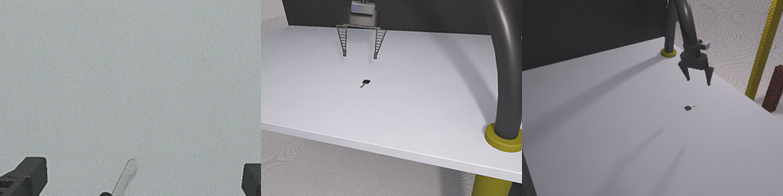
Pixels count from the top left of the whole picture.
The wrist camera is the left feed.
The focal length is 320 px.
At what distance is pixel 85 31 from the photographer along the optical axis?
25.4 cm

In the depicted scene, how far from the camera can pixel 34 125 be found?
246mm

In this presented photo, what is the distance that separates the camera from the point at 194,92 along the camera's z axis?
26.2cm

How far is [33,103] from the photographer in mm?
247

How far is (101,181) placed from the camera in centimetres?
25.0

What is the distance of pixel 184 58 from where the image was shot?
0.262m

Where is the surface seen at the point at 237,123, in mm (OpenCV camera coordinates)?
(91, 22, 265)

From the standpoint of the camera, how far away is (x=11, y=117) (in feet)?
0.803

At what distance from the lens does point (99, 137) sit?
0.251 meters

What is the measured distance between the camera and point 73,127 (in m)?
0.249
